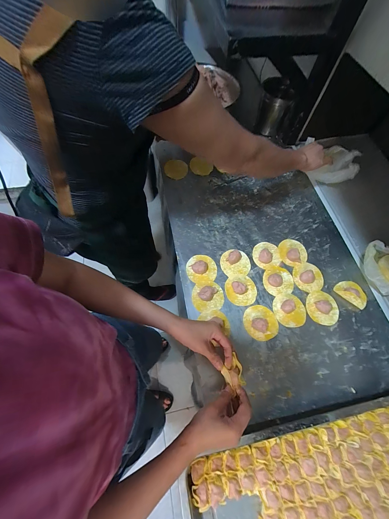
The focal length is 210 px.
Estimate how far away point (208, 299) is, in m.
0.518
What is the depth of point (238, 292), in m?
0.529
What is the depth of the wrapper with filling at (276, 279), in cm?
55.7
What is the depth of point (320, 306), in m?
0.520
